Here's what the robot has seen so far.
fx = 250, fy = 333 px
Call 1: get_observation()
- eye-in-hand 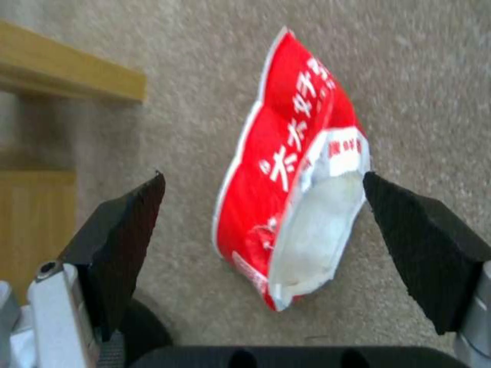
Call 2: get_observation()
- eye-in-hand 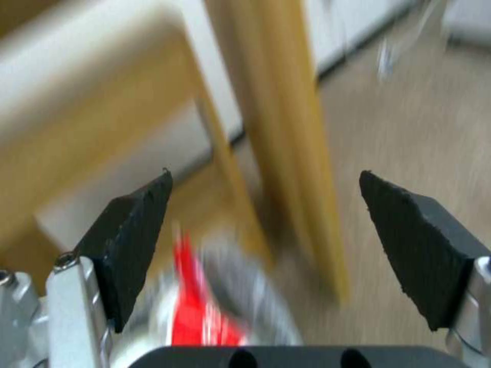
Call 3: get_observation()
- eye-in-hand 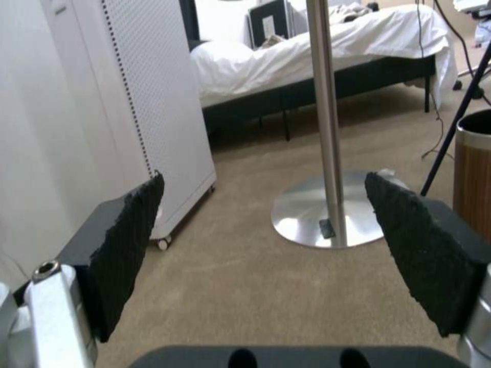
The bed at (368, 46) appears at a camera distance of 171.8 centimetres.
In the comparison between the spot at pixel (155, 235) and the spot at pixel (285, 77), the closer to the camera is the spot at pixel (155, 235).
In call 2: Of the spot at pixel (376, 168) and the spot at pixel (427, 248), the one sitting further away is the spot at pixel (376, 168).
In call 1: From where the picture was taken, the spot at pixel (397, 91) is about 18.3 centimetres away.
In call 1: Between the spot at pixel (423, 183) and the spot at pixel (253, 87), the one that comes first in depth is the spot at pixel (423, 183).
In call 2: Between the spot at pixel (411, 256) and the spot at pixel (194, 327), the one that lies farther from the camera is the spot at pixel (194, 327).
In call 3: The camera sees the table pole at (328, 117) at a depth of 93.5 centimetres.
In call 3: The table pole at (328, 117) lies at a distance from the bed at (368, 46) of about 109.1 centimetres.
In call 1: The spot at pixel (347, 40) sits 19.9 centimetres from the camera.
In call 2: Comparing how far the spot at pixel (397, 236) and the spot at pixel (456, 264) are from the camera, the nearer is the spot at pixel (456, 264).
